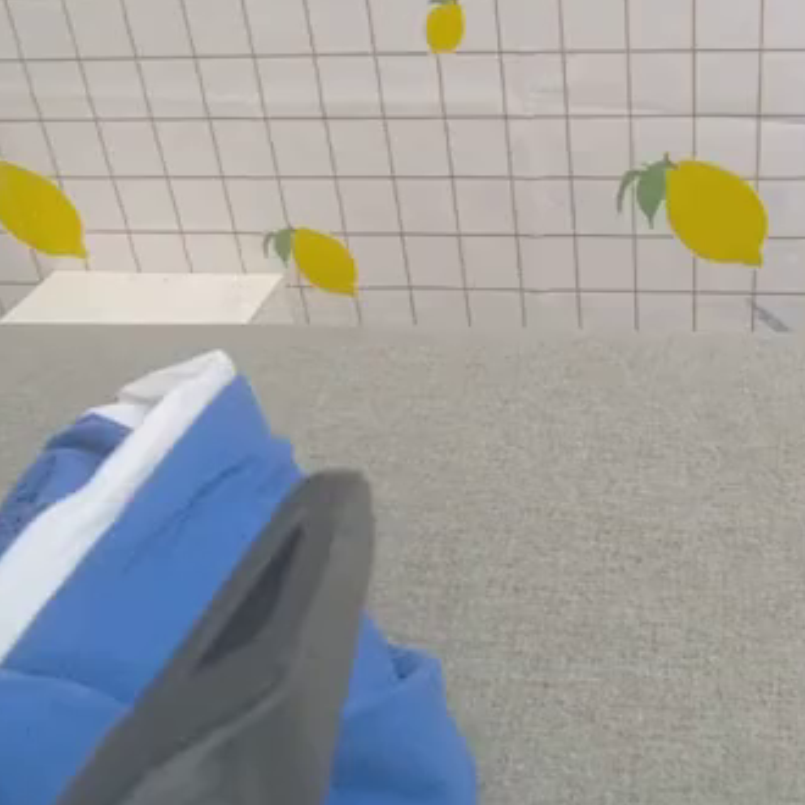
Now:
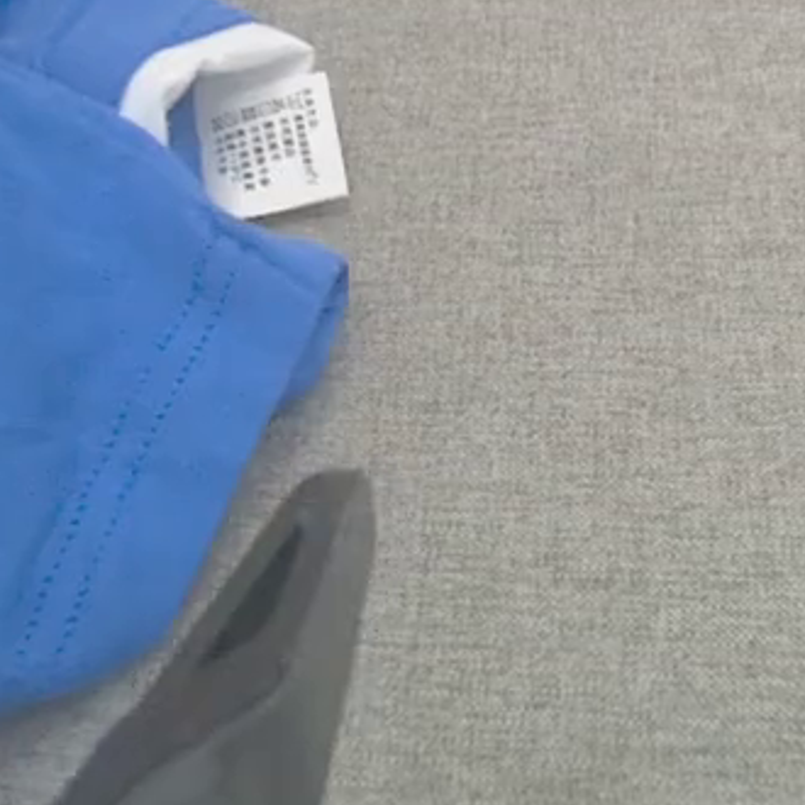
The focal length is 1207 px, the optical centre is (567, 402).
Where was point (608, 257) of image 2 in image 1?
out of view
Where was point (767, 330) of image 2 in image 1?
out of view
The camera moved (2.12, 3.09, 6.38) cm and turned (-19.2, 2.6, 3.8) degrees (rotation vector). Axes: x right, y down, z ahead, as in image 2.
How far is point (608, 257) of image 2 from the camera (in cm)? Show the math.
Match in image 1: out of view, so can't triangulate
Depth by eye ≈ 21.7 cm
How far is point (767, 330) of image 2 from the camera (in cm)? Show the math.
Match in image 1: out of view, so can't triangulate
Depth by eye ≈ 20.4 cm
